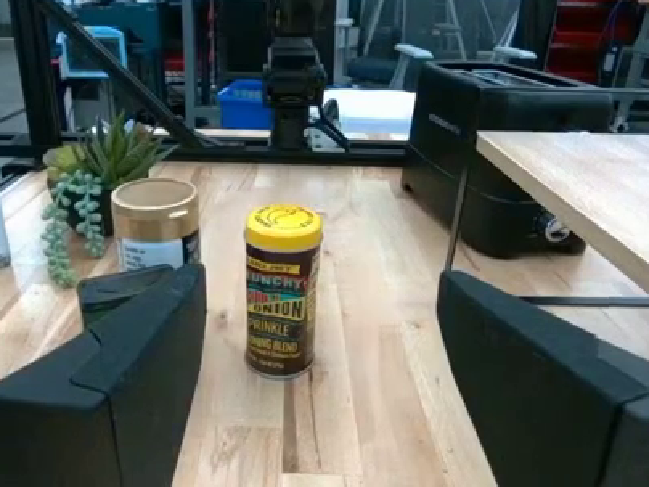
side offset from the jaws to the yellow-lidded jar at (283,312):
left by 0.7 centimeters
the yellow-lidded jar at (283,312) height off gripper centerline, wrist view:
down by 12.6 centimeters
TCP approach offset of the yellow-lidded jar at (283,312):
18.9 centimeters
